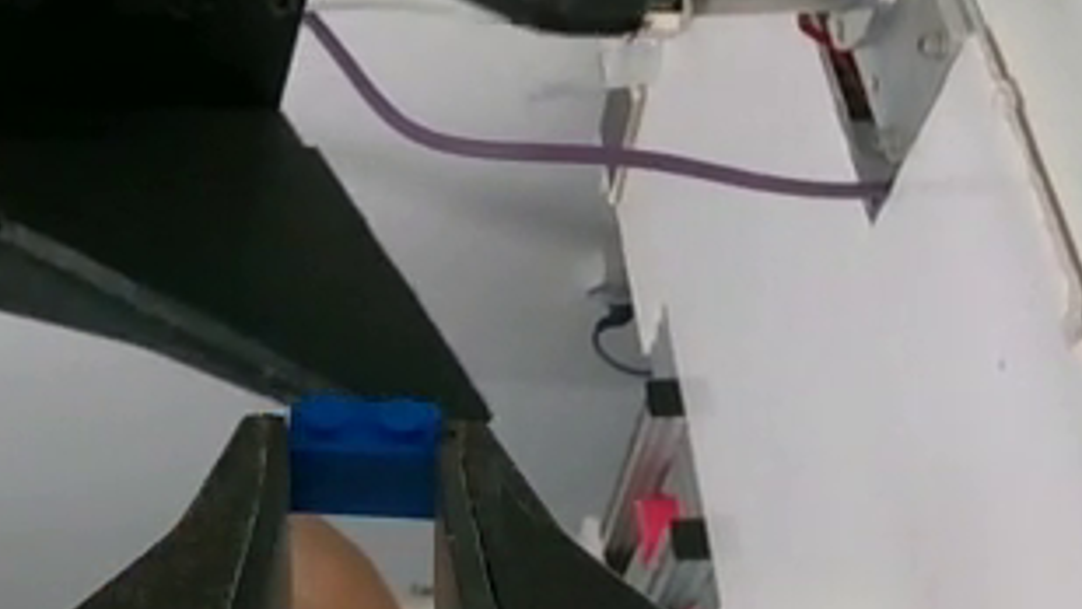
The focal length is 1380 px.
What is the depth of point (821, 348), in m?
0.703
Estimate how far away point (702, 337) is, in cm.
94.8
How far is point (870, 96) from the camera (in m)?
0.604
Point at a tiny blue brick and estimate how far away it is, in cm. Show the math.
Pixel: (365, 456)
Endpoints: (361, 516), (367, 401)
Size in the image = sqrt((367 - 361)^2 + (516 - 401)^2) = 115 px
Physical size ≈ 1.2 cm
Depth = focal length * physical size / size in the image = 1380 * 1.2 / 115 = 14.4 cm
